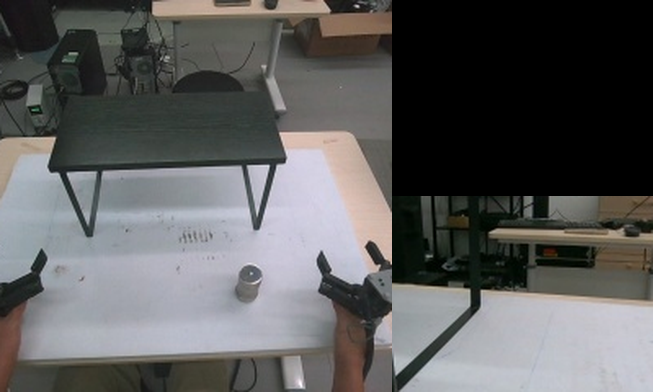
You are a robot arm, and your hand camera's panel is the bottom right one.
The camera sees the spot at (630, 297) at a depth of 1.7 meters.
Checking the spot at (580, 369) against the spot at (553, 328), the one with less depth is the spot at (580, 369).
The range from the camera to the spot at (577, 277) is 1.8 meters.
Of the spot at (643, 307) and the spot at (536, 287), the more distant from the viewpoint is the spot at (536, 287).
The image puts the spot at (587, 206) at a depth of 3.1 meters.
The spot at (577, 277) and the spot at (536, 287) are 0.2 meters apart.
